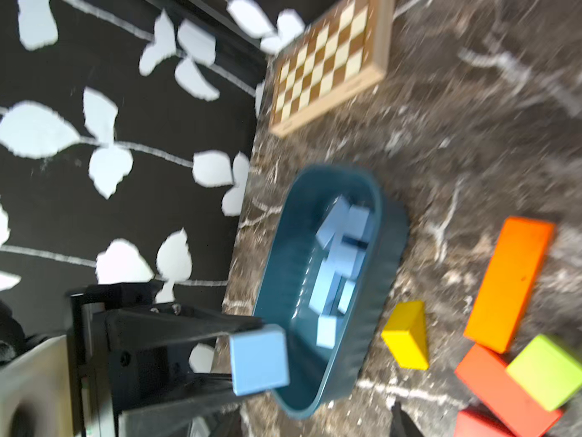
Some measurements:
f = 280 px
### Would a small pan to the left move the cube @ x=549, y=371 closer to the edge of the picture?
yes

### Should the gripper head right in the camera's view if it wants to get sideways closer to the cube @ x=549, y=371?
yes

